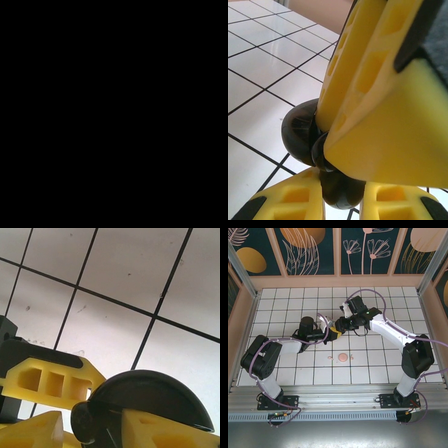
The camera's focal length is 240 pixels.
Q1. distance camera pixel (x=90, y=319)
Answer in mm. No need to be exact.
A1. ~273 millimeters

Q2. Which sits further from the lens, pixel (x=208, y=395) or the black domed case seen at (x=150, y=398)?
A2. pixel (x=208, y=395)

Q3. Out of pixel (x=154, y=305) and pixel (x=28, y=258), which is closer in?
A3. pixel (x=154, y=305)

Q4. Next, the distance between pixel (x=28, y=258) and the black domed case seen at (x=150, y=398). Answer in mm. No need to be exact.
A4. ~286 millimeters

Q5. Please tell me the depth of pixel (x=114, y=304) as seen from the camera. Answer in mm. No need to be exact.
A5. ~261 millimeters

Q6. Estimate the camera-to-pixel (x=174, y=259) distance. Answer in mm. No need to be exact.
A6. ~235 millimeters

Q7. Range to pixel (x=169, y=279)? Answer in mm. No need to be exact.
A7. ~237 millimeters

